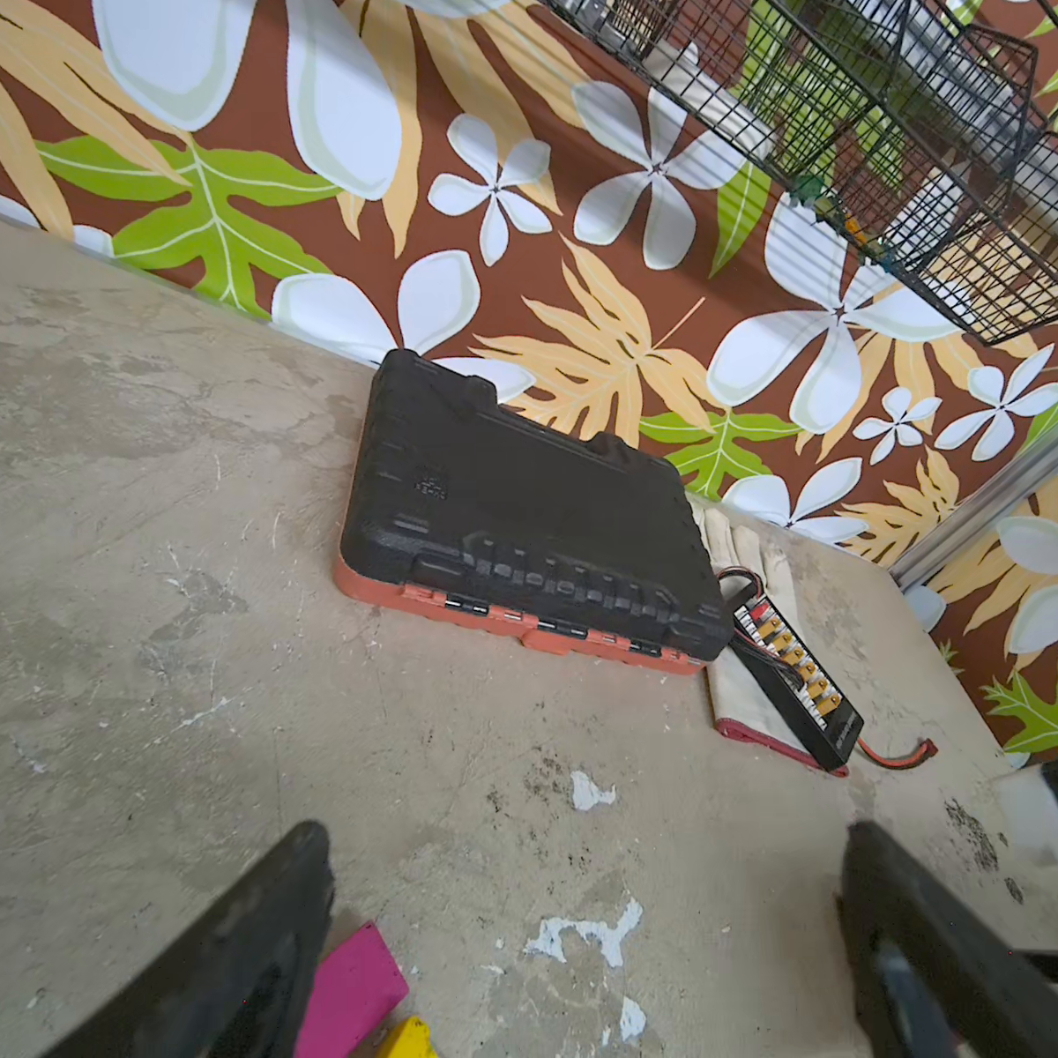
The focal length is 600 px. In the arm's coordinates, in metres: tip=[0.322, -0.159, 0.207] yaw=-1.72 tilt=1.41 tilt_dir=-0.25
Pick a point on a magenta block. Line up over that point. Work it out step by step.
Magenta block: pixel (349, 994)
Going straight down, the gripper lands: below the picture
Gap right in the picture ≈ 0.008 m
Gap up in the picture ≈ 0.032 m
Picture right, in the arm's axes = (cos(yaw), sin(yaw)) = (cos(-1.72), sin(-1.72)) = (-0.149, -0.989)
Picture up, in the arm's axes = (-sin(yaw), cos(yaw)) = (0.989, -0.149)
Move = gap right × picture right + gap up × picture up = 0.008 × (-0.149, -0.989) + 0.032 × (0.989, -0.149) = (0.030, -0.013) m
Goal = tip + move = (0.322, -0.159) + (0.030, -0.013) = (0.352, -0.172) m
Length of the move = √(0.030² + (-0.013)²) = 0.033 m
Lined up to begin with (within 0.02 m)? 0.033 ≥ 0.02, so no
